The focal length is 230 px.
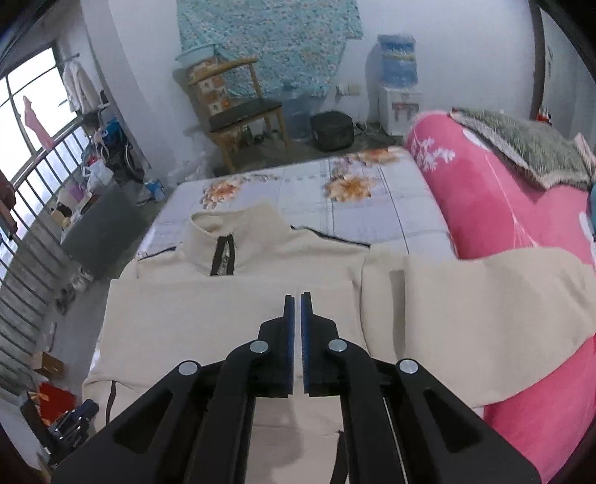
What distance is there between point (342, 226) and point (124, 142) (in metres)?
1.94

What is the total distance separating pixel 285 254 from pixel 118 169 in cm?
194.9

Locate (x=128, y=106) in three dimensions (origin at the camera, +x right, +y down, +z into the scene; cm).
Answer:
(-113.3, -95.3, 102.2)

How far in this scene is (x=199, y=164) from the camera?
54.52 inches

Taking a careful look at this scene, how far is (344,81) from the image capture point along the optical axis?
1.33 meters

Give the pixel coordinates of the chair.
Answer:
(242, 112)

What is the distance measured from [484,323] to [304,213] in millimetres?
305

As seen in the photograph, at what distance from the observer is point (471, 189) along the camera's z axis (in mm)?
279

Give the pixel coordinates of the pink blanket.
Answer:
(522, 209)

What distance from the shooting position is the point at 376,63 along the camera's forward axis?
1.15 metres

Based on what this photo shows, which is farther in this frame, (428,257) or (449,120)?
(449,120)

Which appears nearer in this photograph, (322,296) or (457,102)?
(322,296)

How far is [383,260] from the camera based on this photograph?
0.903 feet

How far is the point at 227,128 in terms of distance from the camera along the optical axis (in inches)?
40.01

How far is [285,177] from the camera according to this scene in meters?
0.45

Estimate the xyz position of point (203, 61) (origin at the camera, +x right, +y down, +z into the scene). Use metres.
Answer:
(-0.637, -1.277, 1.104)

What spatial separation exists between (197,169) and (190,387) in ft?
5.08

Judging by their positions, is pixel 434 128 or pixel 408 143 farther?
pixel 408 143

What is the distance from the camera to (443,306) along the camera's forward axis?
195 mm
